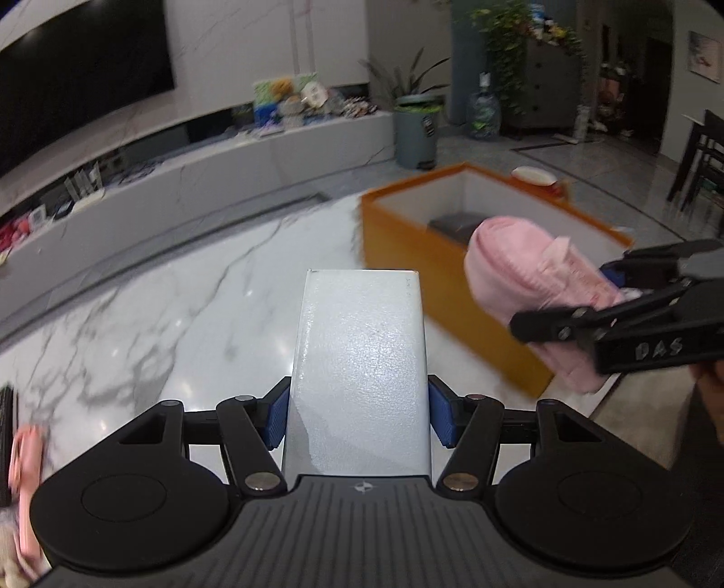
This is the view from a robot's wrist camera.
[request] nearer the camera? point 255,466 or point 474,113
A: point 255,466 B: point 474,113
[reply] A
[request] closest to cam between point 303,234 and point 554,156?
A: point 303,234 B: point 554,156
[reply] A
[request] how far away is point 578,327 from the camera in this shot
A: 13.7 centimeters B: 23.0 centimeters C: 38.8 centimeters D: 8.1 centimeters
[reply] A
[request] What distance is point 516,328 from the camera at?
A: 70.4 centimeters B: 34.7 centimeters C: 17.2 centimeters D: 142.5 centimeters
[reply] C
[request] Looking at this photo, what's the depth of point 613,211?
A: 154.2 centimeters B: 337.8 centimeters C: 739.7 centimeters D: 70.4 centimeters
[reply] A
